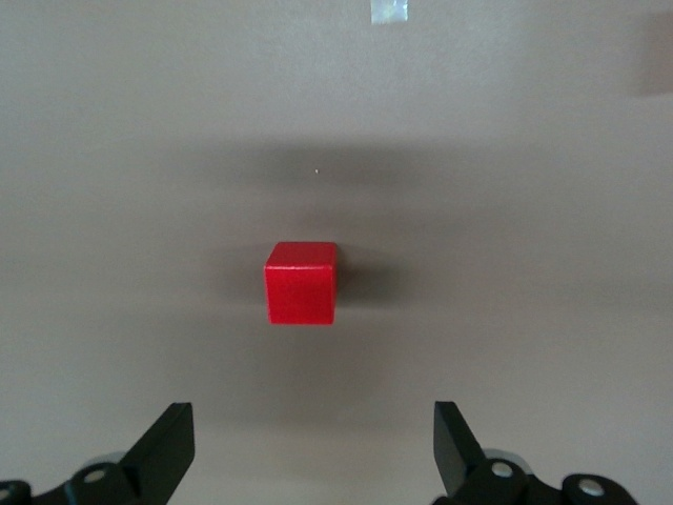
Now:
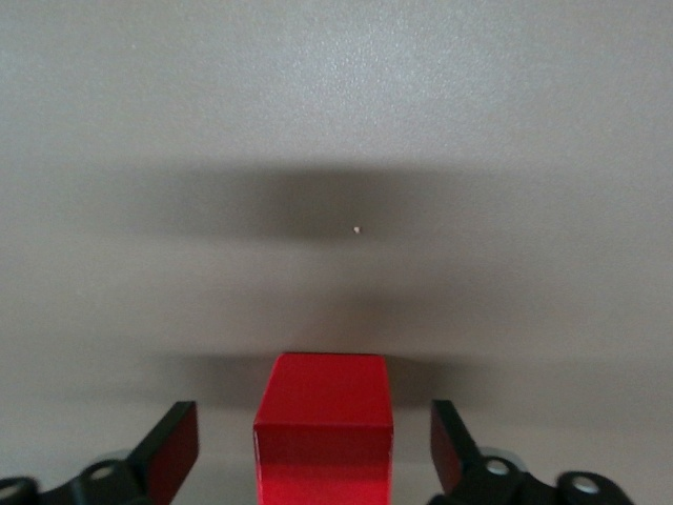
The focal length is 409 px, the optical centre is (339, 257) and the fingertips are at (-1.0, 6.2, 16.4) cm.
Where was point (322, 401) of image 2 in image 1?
[299, 257]
